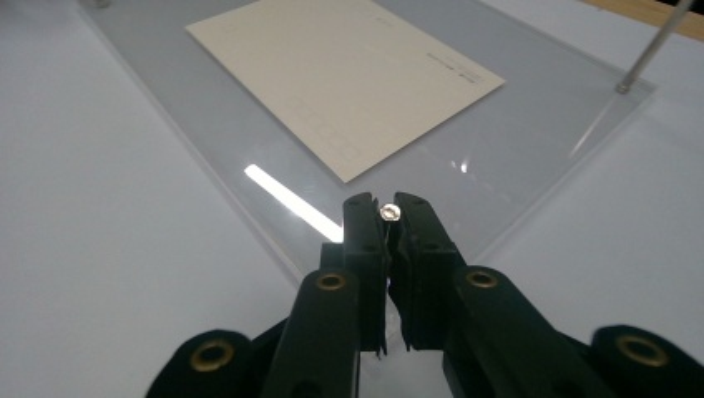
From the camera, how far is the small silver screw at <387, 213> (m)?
0.098
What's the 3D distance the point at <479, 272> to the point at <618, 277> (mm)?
131
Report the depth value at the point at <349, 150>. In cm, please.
19.9
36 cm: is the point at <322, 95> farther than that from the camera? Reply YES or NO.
NO
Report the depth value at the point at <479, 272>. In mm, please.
71
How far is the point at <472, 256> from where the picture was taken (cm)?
16.4
